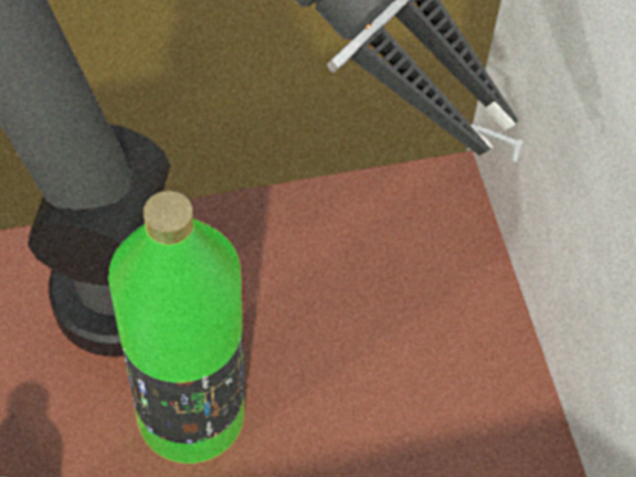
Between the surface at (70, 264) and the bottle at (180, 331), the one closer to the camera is the bottle at (180, 331).
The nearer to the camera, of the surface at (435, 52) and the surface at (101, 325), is the surface at (435, 52).
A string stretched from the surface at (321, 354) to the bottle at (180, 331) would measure 27.2 centimeters.
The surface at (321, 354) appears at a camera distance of 111.4 centimeters.
